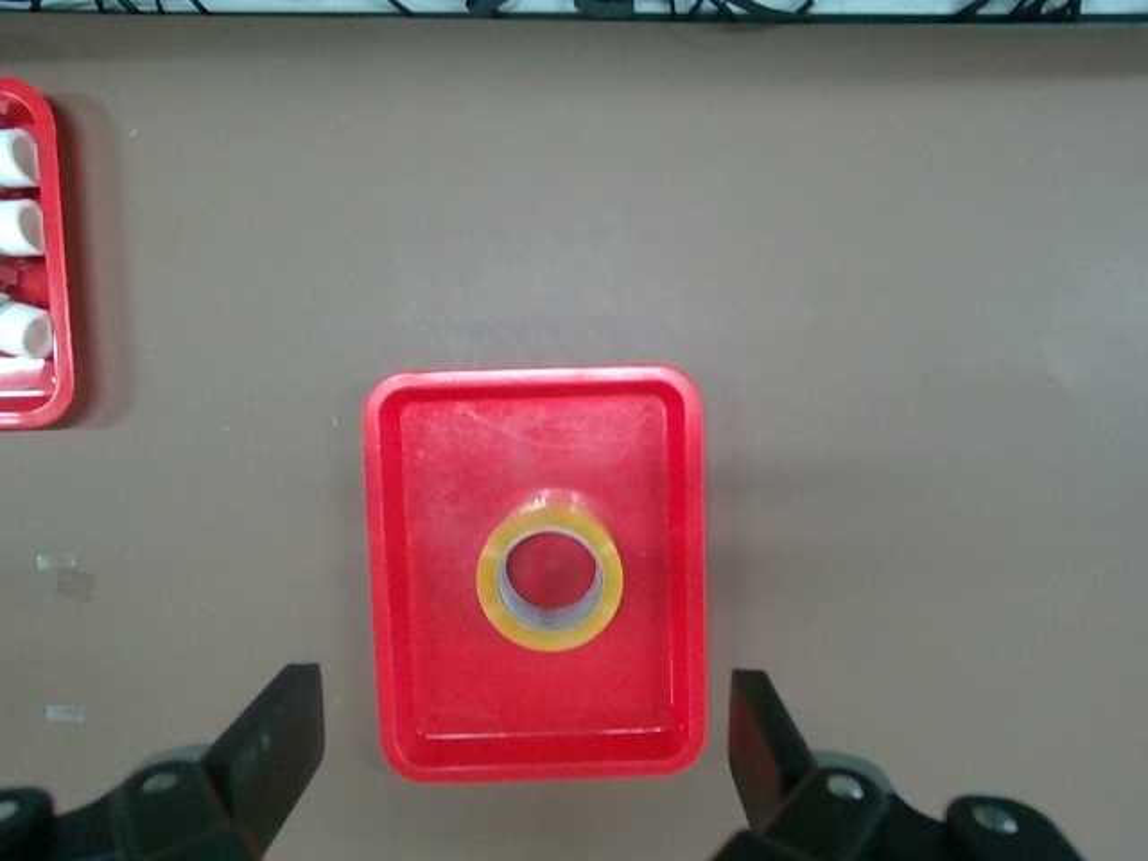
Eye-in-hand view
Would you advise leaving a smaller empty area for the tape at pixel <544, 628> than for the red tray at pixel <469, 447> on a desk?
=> yes
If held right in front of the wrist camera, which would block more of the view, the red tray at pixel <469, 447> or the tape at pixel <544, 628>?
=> the red tray
